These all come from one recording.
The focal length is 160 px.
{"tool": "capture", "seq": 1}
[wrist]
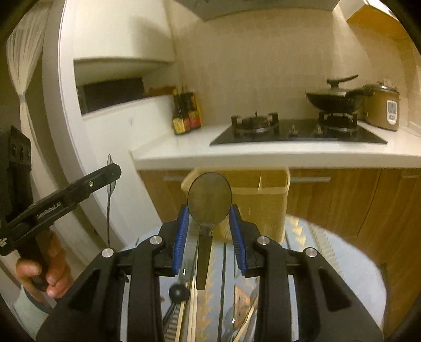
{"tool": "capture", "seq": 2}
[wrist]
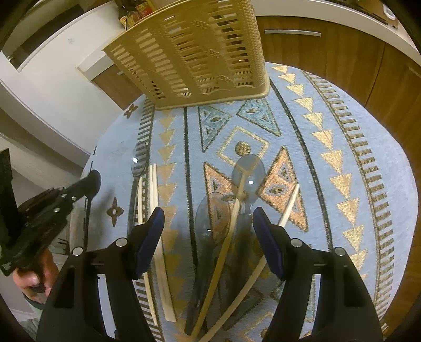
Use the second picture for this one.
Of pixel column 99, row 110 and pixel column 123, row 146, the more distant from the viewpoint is pixel column 99, row 110.
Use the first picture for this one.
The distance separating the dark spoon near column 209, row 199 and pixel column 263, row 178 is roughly 20.2cm.
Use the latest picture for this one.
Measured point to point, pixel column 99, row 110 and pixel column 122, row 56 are 52.2cm apart.
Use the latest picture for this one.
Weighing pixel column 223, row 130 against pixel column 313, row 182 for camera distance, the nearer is pixel column 313, row 182.
